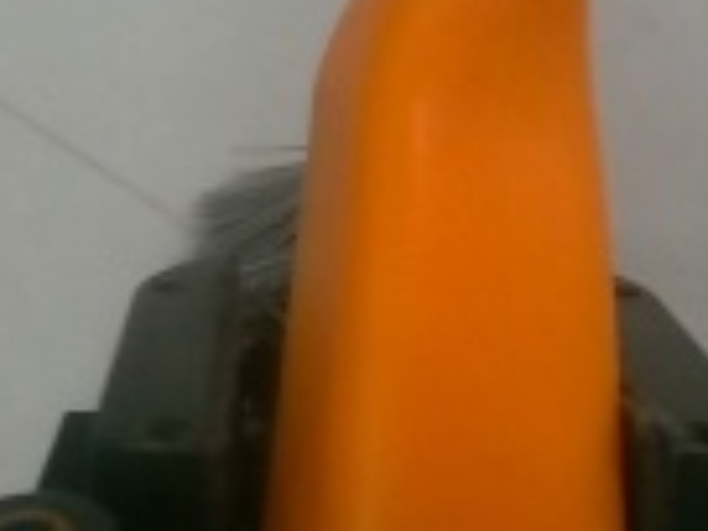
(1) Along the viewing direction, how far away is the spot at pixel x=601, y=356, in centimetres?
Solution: Measured from the camera, the spot at pixel x=601, y=356 is 8.6 centimetres away.
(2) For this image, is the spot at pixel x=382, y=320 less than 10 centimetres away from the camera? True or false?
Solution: True.
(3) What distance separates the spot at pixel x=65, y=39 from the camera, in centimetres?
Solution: The spot at pixel x=65, y=39 is at a depth of 17.8 centimetres.
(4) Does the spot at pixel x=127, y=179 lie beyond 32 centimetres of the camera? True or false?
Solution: False.
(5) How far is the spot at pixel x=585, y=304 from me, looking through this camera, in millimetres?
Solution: The camera is separated from the spot at pixel x=585, y=304 by 88 millimetres.
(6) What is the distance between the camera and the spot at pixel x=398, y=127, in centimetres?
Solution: The spot at pixel x=398, y=127 has a depth from the camera of 9.3 centimetres.
